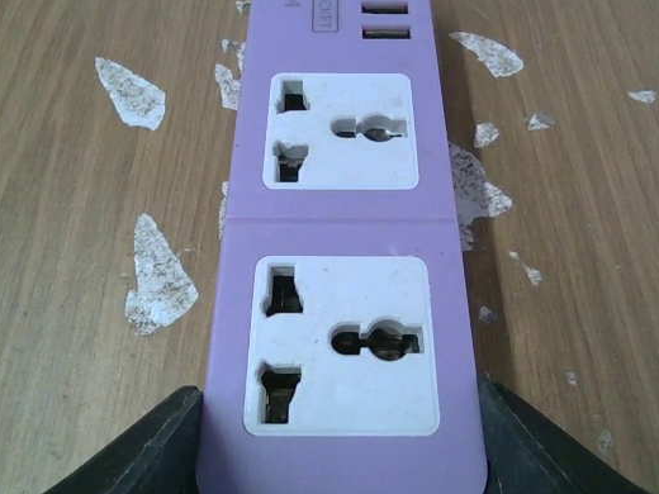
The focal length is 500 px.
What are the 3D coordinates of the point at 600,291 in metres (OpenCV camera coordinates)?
(0.072, 0.012, 0.130)

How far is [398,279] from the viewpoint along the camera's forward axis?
0.315 feet

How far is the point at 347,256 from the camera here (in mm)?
98

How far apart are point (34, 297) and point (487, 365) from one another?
116 mm

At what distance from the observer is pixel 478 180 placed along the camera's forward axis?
0.145m

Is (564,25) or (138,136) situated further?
(564,25)

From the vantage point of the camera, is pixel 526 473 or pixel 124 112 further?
pixel 124 112

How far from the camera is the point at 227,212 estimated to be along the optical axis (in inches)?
4.06

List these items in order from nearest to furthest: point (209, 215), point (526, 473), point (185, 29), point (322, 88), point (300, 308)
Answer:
point (526, 473), point (300, 308), point (322, 88), point (209, 215), point (185, 29)

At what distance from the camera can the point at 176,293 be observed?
12.9 centimetres

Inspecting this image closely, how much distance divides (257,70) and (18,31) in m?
0.106

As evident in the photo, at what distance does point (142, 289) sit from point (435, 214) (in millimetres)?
77

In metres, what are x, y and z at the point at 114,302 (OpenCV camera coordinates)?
(-0.055, 0.014, 0.127)

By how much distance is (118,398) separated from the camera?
0.384ft

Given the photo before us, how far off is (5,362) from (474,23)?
17.7 cm

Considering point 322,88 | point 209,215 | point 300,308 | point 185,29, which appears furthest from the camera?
point 185,29

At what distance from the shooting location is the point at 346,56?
123mm

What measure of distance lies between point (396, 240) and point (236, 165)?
38 millimetres

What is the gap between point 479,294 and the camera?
12.9 centimetres

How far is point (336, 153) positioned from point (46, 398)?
0.290 ft

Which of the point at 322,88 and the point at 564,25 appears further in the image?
the point at 564,25

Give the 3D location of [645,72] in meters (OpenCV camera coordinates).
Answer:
(0.108, -0.059, 0.165)

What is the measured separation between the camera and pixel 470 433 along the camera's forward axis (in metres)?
0.084
